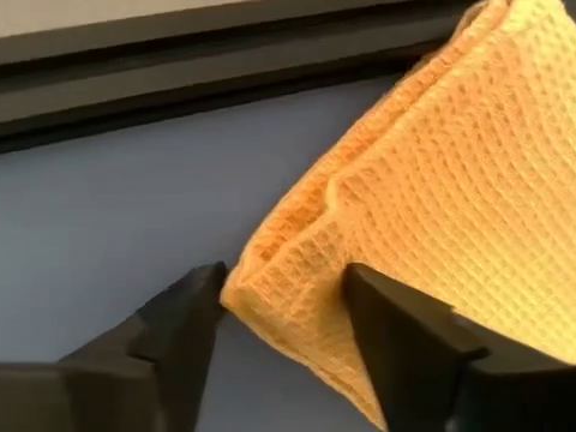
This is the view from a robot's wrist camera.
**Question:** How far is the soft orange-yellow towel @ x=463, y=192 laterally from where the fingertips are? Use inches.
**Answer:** 2.1 right

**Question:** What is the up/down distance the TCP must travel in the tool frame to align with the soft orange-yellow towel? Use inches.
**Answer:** 1.0 up

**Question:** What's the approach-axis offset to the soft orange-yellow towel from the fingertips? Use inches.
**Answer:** 0.5

